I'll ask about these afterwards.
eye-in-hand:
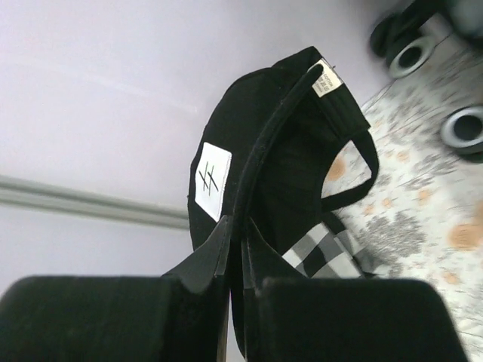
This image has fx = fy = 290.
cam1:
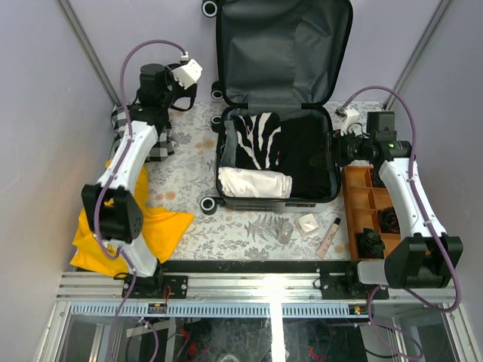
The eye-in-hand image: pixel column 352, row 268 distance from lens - 0.395m
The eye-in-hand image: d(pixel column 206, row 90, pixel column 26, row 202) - 0.291m
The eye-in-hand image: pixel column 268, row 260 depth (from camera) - 0.088m
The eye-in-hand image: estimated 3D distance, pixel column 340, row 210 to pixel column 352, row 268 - 0.095m
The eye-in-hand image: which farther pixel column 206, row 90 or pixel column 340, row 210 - pixel column 340, row 210
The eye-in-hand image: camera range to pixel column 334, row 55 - 0.375m
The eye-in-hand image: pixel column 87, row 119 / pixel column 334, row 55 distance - 0.318m
